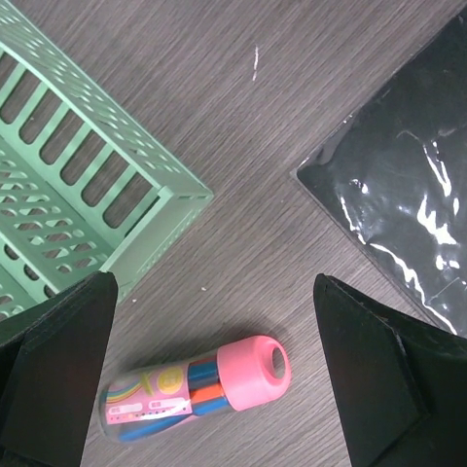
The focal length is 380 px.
Query: How long is a straight line from the fingertips to the pink cap at (x=251, y=383)?
Result: 11.4 cm
